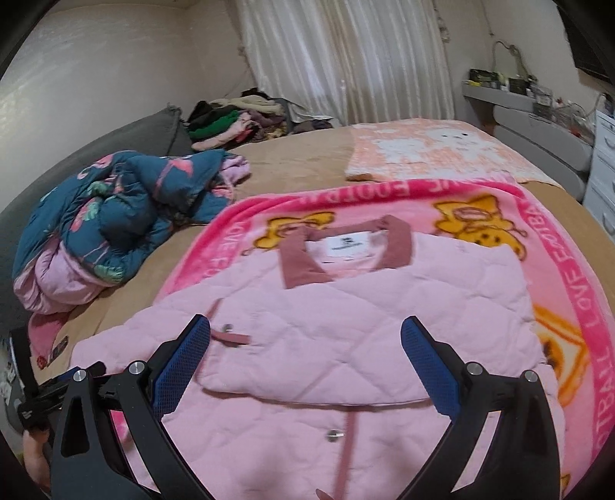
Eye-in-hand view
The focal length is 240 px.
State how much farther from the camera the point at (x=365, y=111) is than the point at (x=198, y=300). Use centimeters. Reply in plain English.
Approximately 173.8 centimeters.
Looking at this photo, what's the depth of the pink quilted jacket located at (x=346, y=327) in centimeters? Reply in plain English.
That's 24.6 centimeters.
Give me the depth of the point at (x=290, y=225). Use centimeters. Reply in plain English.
55.6 centimeters, roughly.
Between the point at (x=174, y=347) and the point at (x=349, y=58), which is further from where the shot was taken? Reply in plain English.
Probably the point at (x=349, y=58).
